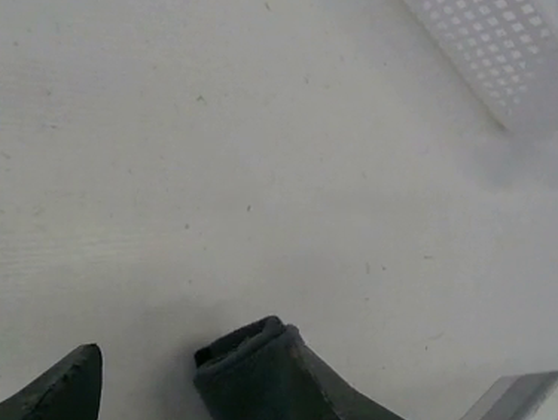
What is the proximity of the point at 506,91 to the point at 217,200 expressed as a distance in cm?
27.0

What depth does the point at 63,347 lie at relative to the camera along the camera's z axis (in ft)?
0.886

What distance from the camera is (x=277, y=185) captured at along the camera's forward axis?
36.7 centimetres

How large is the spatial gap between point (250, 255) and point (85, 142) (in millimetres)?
115

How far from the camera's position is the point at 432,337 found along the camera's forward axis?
42.6 centimetres

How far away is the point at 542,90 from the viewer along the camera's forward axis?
454 mm

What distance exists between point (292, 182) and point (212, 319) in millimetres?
106

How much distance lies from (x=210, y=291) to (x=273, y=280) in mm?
44

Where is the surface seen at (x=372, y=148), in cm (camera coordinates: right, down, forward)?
(6.6, -4.3, 42.5)

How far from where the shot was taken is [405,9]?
1.552ft

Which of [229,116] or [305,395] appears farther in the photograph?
[229,116]

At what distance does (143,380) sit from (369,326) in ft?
0.543

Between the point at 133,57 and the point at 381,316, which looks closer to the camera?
the point at 133,57

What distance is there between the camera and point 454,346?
439 millimetres

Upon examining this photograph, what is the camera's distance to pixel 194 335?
31.3 cm

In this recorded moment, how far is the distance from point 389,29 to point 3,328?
1.143 feet

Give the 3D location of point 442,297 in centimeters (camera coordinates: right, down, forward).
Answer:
(12.1, 6.5, 44.0)

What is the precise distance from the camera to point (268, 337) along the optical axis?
0.885 ft

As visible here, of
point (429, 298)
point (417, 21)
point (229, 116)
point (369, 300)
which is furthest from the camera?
point (417, 21)

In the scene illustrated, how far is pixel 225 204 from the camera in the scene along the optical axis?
342 mm

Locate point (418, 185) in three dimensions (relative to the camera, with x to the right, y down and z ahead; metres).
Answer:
(0.103, -0.018, 0.446)

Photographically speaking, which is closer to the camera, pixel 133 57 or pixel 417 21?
pixel 133 57

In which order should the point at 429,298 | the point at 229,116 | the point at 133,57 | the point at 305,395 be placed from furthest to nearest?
the point at 429,298, the point at 229,116, the point at 133,57, the point at 305,395
